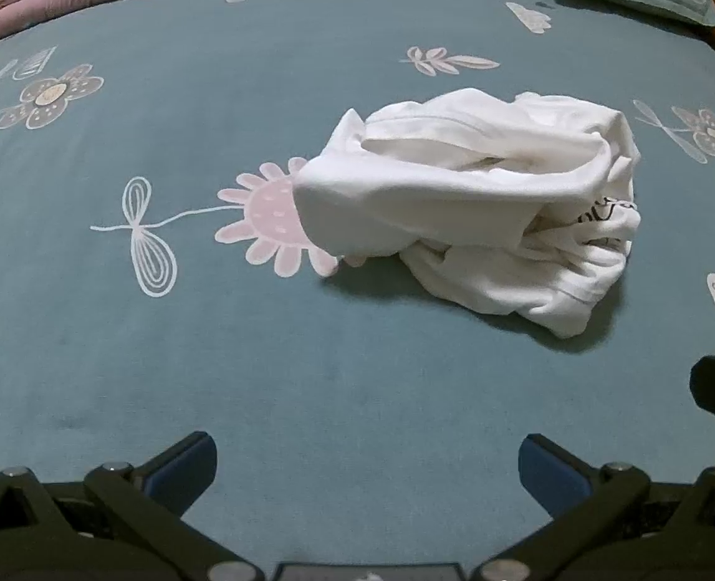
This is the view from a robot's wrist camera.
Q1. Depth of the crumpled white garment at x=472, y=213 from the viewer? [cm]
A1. Looks like 26 centimetres.

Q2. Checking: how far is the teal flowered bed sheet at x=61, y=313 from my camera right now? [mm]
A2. 286 millimetres from the camera.

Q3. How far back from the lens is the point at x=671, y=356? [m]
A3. I'd estimate 0.27 metres.

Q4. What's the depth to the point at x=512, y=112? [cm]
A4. Estimated at 28 centimetres.

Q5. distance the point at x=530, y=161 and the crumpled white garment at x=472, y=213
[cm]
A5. Approximately 6 centimetres.

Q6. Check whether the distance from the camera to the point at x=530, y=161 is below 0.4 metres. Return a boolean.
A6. True

